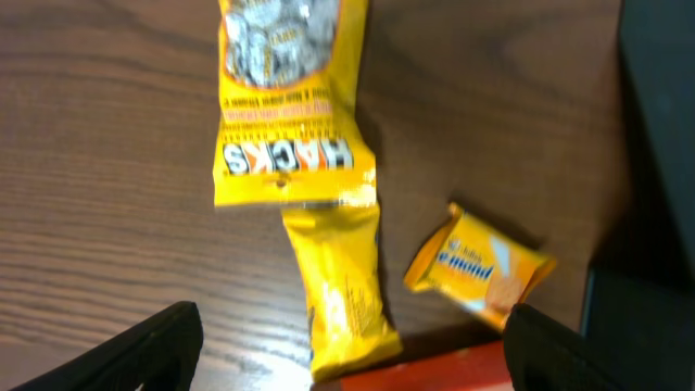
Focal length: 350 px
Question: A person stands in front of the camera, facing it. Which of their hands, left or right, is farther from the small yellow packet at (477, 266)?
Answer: right

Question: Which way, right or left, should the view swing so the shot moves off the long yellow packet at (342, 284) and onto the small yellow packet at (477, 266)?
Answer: right

